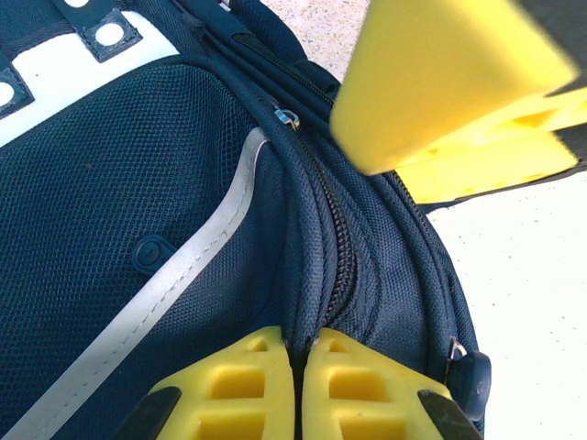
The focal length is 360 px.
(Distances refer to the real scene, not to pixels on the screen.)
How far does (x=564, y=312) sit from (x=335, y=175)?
0.891 feet

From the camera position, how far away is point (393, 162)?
6.9cm

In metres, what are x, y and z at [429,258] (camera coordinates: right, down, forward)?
(0.039, 0.011, 0.101)

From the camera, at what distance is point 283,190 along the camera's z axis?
9.7 centimetres

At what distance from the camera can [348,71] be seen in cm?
6.8

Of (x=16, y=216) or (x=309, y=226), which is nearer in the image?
(x=309, y=226)

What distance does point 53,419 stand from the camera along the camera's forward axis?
9.9 cm

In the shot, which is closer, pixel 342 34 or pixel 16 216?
pixel 16 216

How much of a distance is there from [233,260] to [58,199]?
67mm

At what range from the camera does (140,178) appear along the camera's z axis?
11.9cm

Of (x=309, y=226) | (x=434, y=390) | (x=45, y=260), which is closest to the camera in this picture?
(x=434, y=390)

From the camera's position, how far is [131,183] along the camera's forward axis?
0.118m

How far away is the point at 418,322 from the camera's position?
0.098m

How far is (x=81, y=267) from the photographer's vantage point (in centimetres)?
11.0

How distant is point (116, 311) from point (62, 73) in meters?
0.122

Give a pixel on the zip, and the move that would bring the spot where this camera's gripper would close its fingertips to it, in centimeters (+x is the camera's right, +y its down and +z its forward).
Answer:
[341, 266], offset (1.0, -2.3, -0.7)

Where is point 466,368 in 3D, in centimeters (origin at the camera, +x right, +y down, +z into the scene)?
(4.4, 3.8, 8.9)

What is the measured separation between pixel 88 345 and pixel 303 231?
0.240 ft
